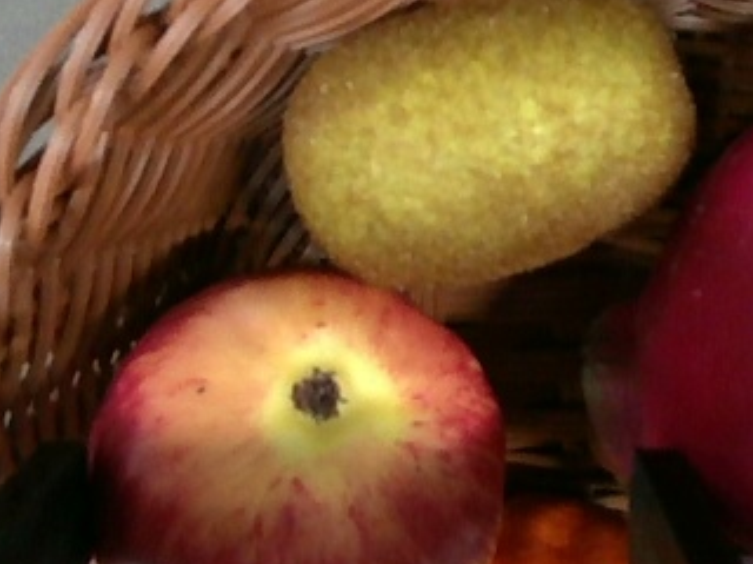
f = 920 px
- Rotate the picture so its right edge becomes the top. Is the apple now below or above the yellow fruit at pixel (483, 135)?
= below
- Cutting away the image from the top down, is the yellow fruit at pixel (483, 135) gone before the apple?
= yes
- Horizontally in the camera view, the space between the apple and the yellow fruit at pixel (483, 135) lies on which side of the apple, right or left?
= right
